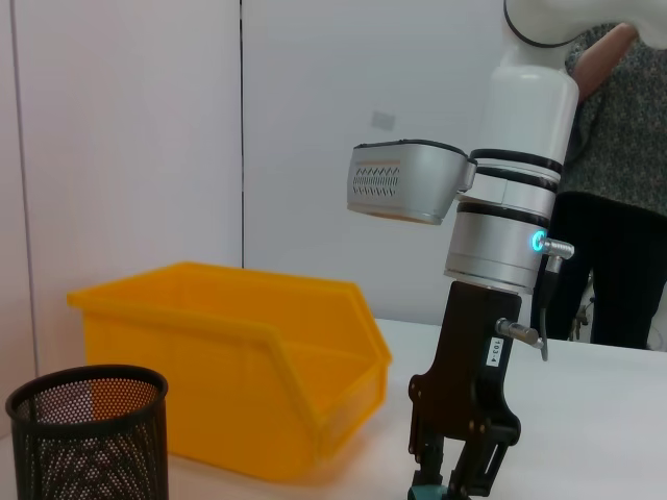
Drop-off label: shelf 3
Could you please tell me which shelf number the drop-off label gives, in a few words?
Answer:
Shelf 3
What's the 3D distance the surface at 89,45 to the person @ 614,208?
Answer:
about 94.6 centimeters
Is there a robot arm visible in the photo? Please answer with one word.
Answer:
Yes
From this vantage point, how far off is the surface at 538,169?
Answer:
about 34.1 centimeters
Report the depth value at the surface at 475,385.
Answer:
about 34.4 centimeters
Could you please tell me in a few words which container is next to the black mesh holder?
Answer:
The yellow bin
In terms of distance to the camera, which is greater: the surface at 214,470 or the person @ 614,208?
Answer:
the person @ 614,208
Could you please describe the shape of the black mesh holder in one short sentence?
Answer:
It is a round, open-topped cylinder.
